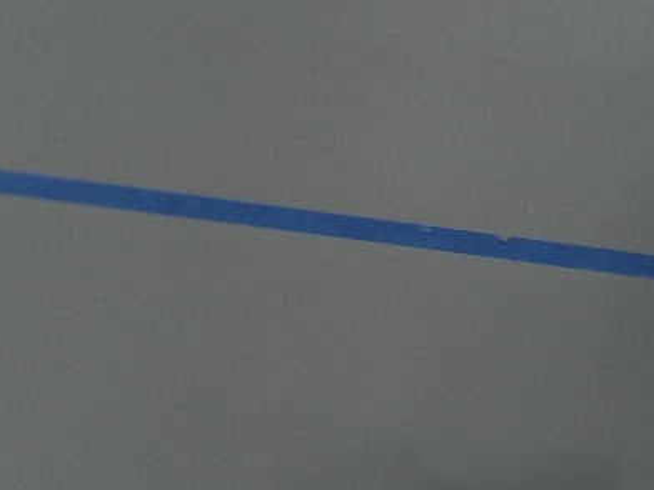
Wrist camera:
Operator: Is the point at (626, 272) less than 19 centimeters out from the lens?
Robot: nope
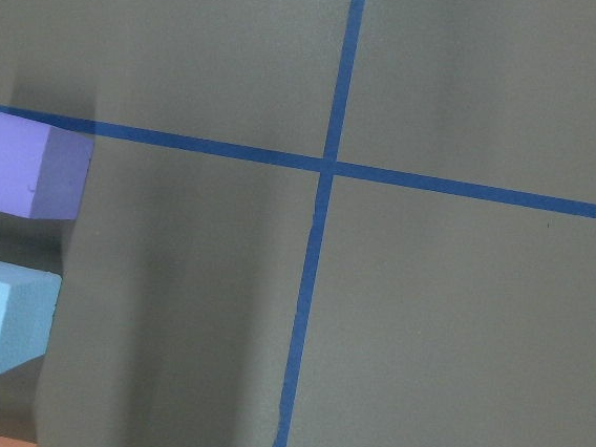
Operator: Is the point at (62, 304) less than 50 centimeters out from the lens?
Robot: yep
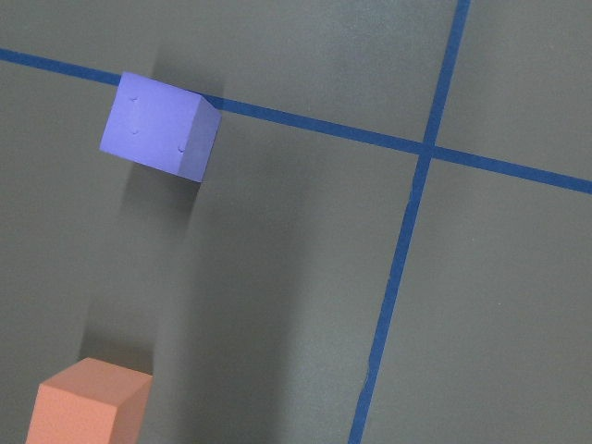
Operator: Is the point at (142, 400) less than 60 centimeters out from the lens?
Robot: yep
